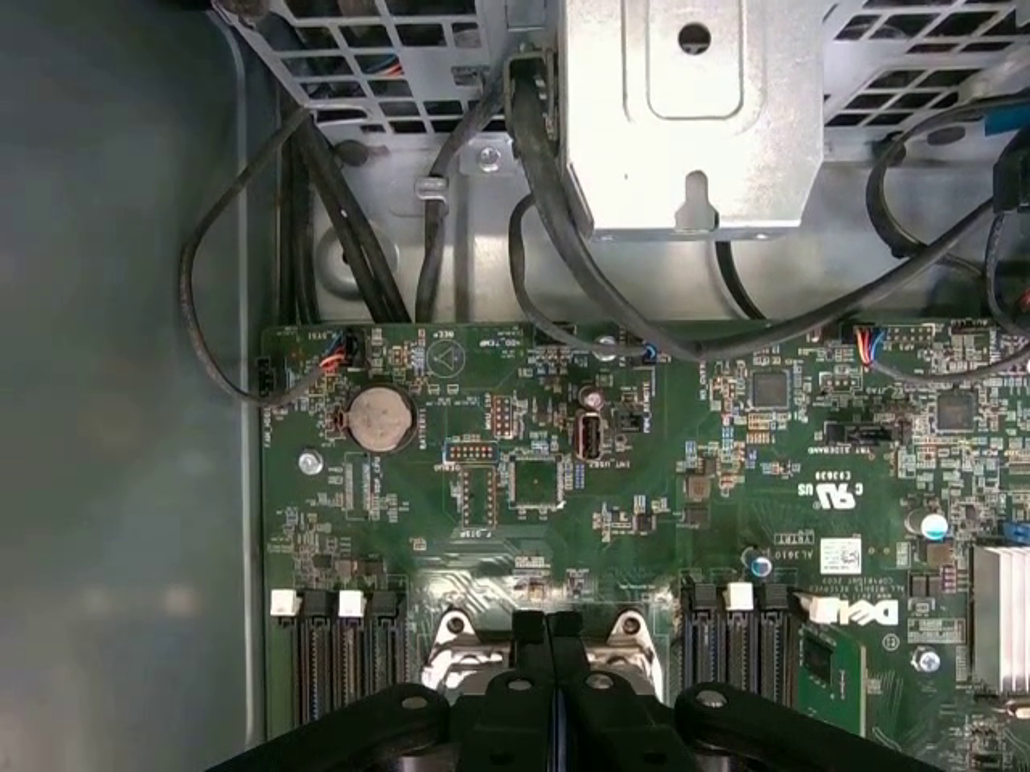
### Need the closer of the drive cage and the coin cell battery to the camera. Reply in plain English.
the drive cage

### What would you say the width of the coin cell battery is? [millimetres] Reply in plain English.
21 mm or so.

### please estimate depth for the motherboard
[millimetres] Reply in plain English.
203 mm.

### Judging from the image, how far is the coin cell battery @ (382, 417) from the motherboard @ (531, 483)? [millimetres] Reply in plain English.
approx 51 mm

